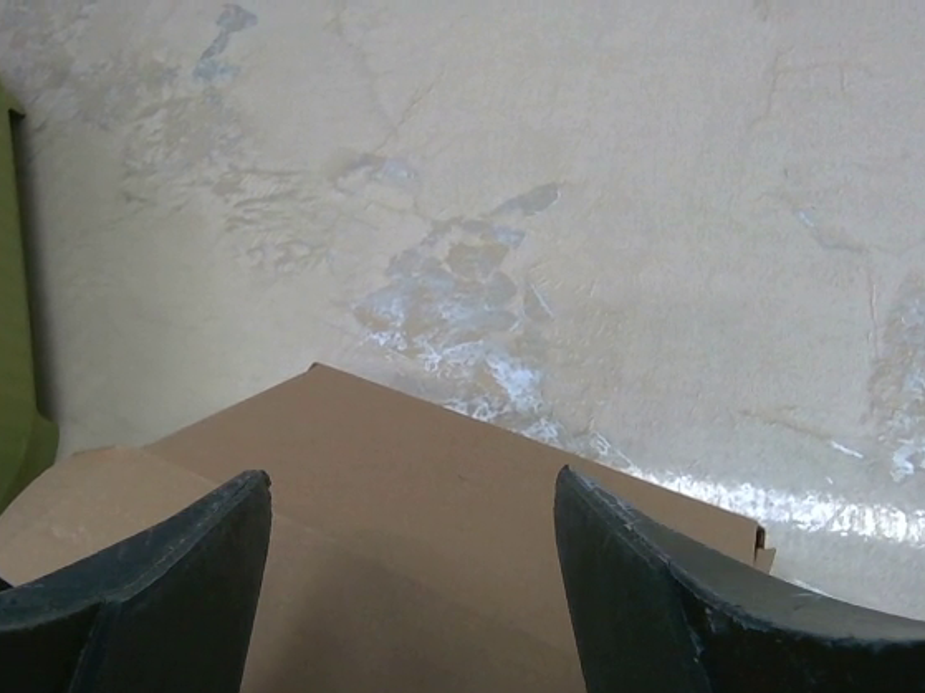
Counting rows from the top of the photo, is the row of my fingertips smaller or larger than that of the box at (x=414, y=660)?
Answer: smaller
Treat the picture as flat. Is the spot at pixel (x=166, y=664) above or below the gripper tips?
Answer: below
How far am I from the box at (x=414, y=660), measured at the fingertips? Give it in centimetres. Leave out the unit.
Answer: 4.1
